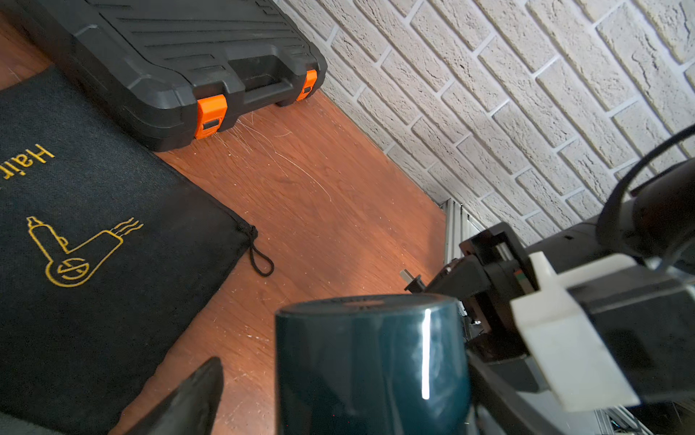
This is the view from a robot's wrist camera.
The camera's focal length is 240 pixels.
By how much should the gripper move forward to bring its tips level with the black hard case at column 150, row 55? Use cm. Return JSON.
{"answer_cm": 23.2}

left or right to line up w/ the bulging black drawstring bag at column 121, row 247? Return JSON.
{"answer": "left"}

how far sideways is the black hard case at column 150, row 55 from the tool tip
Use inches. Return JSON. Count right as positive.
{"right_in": -7.7}

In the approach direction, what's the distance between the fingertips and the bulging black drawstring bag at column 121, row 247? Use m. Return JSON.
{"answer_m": 0.131}

